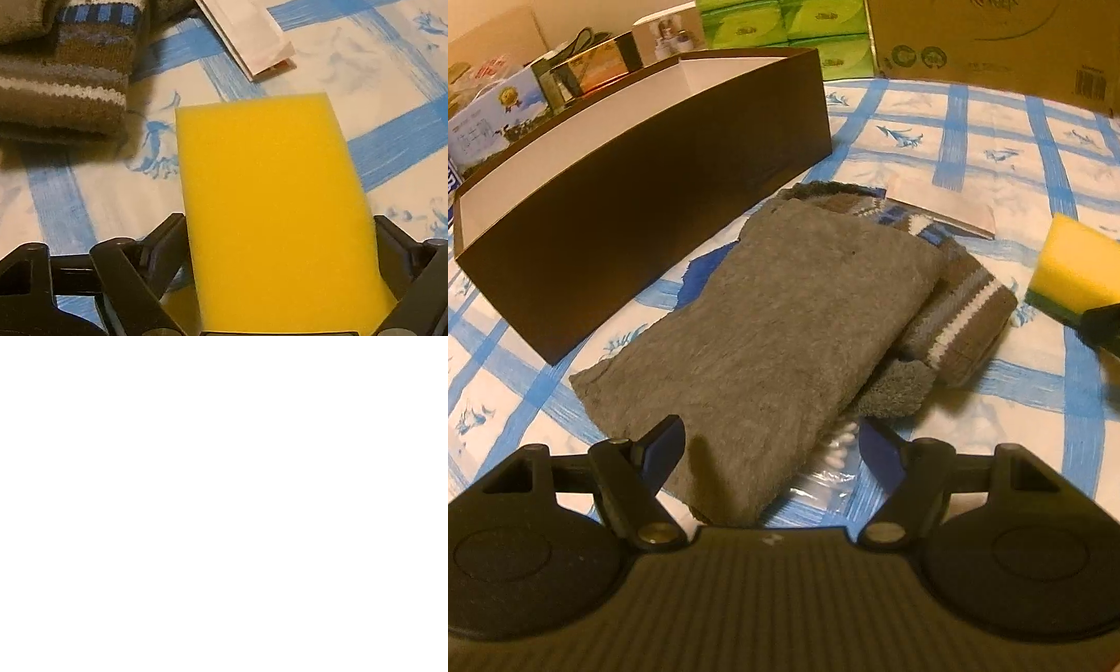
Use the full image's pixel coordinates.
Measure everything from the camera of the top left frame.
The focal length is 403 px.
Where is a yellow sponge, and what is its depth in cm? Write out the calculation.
Position in the image: (274, 216)
Edge pixels: (189, 235), (369, 209)
Size in pixels = √((369 − 189)² + (235 − 209)²) = 182 px
Actual size ≈ 5.8 cm
Depth = focal length × actual size / size in pixels = 403 × 5.8 / 182 = 12.8 cm
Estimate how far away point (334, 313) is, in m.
0.106
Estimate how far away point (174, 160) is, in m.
0.191
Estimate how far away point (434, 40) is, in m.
0.266
